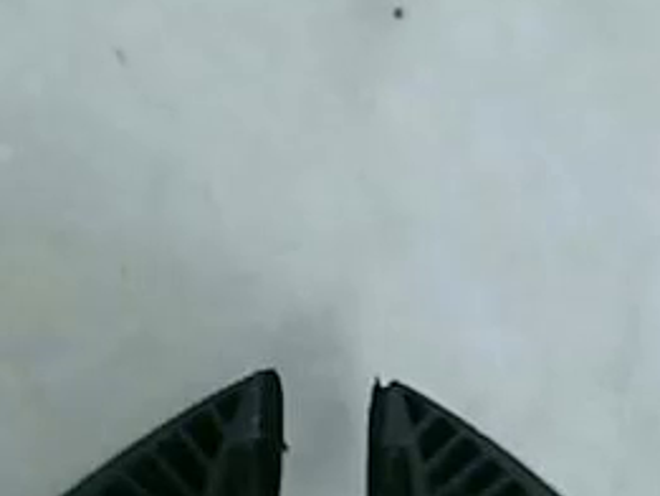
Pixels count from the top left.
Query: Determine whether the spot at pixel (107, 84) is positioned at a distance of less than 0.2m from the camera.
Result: yes
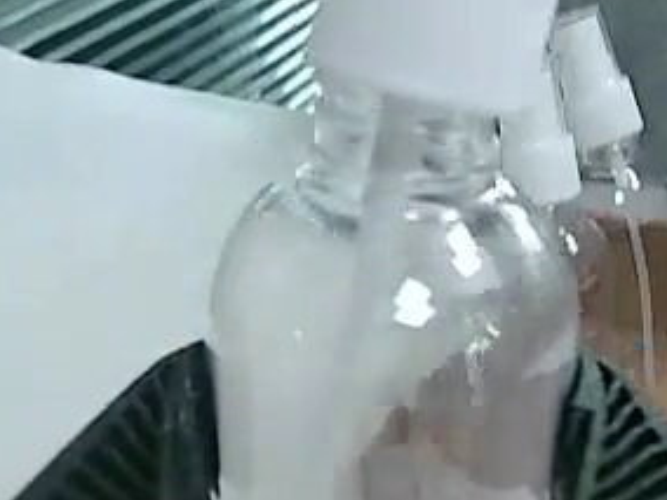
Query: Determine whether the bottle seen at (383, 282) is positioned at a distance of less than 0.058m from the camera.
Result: no
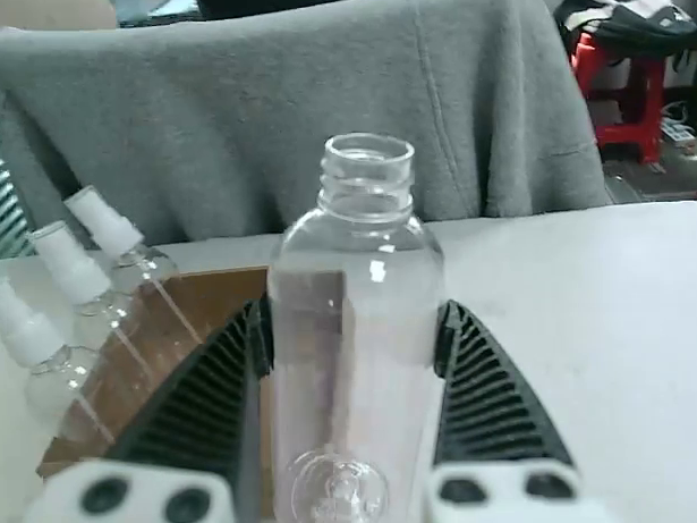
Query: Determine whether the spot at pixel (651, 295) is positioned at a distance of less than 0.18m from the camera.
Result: no
